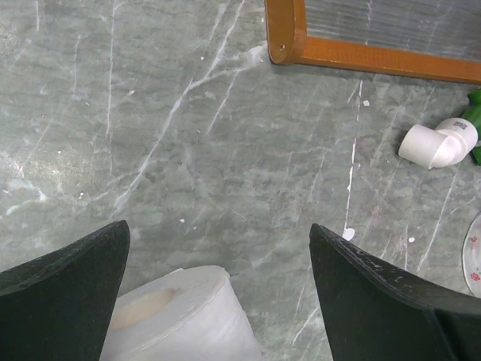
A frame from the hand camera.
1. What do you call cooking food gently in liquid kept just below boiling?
Simmering
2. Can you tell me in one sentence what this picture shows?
A robot gripper's two dark fingers hover over a grey marbled surface with a white roll between them, an orange-brown framed object at the top, and a few partly visible items on the right.
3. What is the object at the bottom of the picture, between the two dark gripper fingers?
It is a white roll that looks like paper, such as toilet paper or paper towel.
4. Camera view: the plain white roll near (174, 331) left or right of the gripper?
Left.
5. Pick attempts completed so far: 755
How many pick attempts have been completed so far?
755 pick attempts
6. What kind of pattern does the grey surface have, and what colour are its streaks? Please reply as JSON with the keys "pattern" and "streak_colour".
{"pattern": "marbled veins", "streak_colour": "white"}
